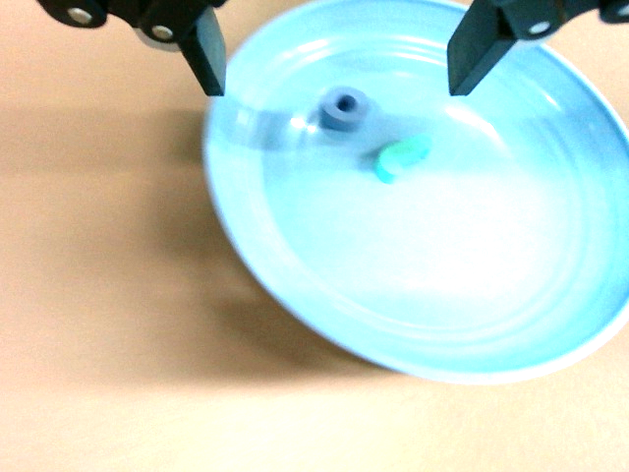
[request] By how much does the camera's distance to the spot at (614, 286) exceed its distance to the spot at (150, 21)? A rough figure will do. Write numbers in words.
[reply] five centimetres
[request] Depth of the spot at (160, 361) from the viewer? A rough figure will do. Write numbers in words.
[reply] fourteen centimetres
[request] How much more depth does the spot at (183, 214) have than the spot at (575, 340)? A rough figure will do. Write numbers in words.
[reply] three centimetres
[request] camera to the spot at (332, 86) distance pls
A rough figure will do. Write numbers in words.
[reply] twenty centimetres
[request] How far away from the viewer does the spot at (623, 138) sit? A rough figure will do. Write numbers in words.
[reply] eighteen centimetres
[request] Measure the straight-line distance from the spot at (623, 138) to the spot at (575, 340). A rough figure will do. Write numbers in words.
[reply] eleven centimetres
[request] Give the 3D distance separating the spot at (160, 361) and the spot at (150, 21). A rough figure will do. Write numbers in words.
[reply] eleven centimetres
